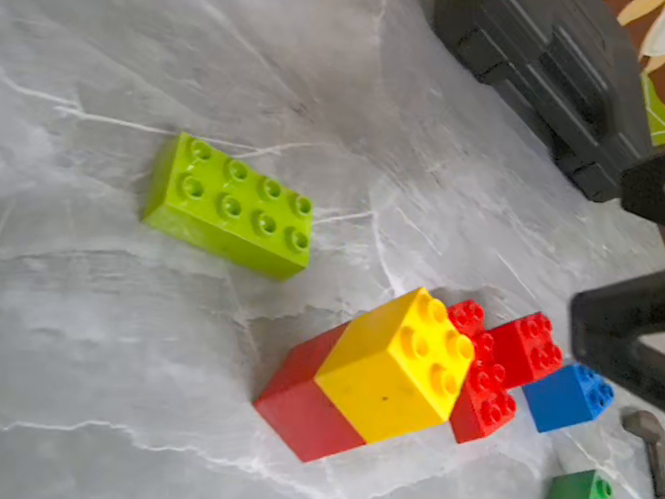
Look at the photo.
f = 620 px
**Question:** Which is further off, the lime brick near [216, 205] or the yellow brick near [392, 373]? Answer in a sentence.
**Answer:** Between the lime brick near [216, 205] and the yellow brick near [392, 373], the object deeper in the scene is the lime brick.

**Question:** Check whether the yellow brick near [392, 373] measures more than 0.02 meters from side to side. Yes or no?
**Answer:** Yes.

